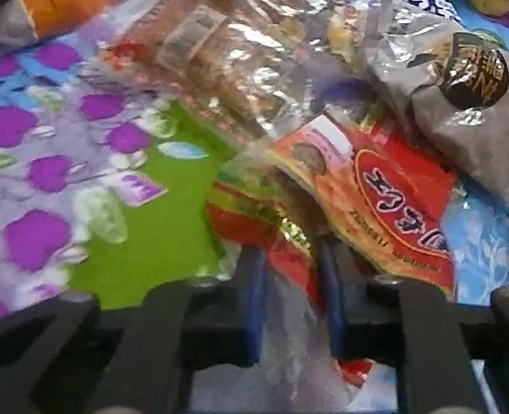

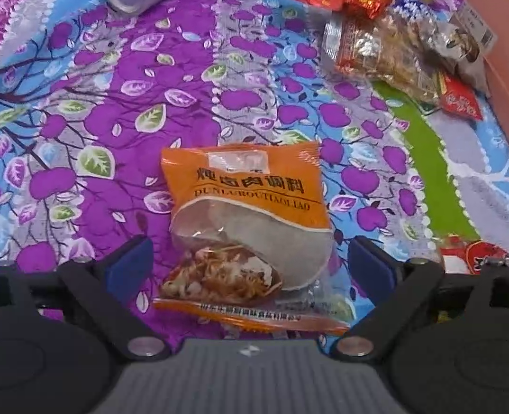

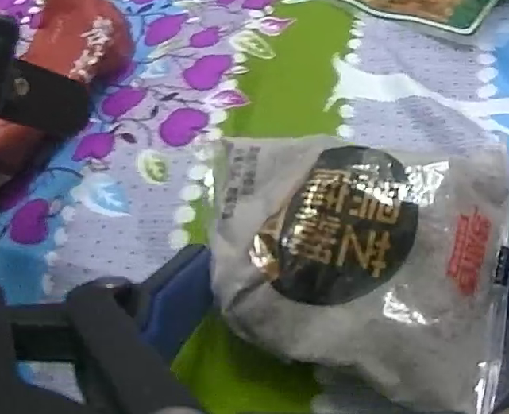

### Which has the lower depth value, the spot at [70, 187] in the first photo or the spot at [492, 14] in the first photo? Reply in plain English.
The spot at [70, 187] in the first photo, by the look of it.

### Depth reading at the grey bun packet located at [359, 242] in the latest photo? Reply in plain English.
It's about 12.5cm away.

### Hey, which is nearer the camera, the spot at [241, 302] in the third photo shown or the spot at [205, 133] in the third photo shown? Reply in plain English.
That's the spot at [241, 302] in the third photo shown.

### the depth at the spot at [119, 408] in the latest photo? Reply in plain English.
I'd say 6.9cm.

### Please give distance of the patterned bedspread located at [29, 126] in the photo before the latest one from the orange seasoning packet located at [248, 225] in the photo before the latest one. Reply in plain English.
I get 15.4cm.

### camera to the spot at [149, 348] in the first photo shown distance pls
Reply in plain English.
Approximately 7.8cm.

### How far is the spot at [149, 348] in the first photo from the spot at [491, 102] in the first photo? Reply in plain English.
20.2cm

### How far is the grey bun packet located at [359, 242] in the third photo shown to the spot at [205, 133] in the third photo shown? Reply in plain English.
Close to 10.8cm.

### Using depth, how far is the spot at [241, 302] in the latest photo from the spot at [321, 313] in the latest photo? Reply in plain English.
Approximately 1.8cm.

